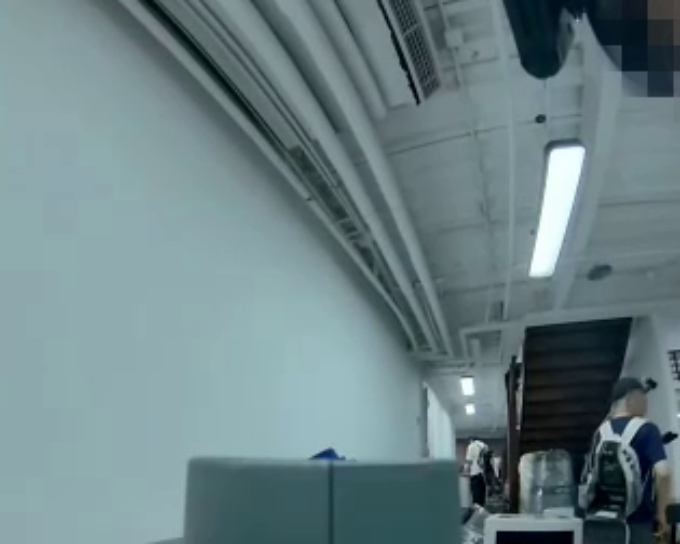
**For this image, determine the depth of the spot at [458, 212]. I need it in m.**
2.350 meters

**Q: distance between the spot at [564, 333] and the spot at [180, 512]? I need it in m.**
4.056 meters

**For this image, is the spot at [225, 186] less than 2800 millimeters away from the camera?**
Yes

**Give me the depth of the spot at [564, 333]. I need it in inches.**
132.4 inches

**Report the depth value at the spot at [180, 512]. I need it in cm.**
69.1 centimeters

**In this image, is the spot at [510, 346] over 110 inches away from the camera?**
Yes

